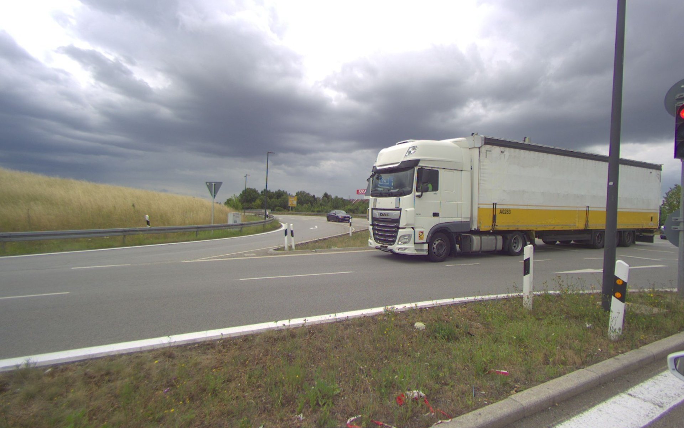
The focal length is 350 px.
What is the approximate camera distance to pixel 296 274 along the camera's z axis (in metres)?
8.29

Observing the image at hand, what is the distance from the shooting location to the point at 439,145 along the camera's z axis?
36.9ft

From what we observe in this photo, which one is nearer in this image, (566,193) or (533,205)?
(533,205)

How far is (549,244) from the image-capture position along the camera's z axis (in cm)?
1613

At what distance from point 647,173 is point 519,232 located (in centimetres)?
1049

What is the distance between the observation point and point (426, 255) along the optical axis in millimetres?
12167

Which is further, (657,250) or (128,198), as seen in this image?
(128,198)

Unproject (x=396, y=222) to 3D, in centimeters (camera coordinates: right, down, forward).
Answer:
(176, 17, 1186)

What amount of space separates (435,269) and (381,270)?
1517mm

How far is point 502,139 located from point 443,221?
3765mm

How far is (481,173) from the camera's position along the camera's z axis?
12233 mm

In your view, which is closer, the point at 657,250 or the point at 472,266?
the point at 472,266

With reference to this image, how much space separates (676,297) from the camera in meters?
6.01

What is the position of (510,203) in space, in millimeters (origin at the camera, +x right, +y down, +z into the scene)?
(6068, -461, 12827)

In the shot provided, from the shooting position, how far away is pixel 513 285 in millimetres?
7260

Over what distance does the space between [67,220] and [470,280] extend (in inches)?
797

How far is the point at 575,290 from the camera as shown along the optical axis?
20.8 feet

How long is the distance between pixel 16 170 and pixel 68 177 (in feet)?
12.4

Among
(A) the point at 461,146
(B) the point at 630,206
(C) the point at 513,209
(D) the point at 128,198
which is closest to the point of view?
(A) the point at 461,146

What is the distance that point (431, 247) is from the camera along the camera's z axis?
1117 centimetres

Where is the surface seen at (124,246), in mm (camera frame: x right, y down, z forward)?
(-9106, 1194, 14530)

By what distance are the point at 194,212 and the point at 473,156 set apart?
22317mm

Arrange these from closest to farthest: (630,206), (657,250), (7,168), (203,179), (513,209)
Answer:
(513,209), (657,250), (630,206), (203,179), (7,168)
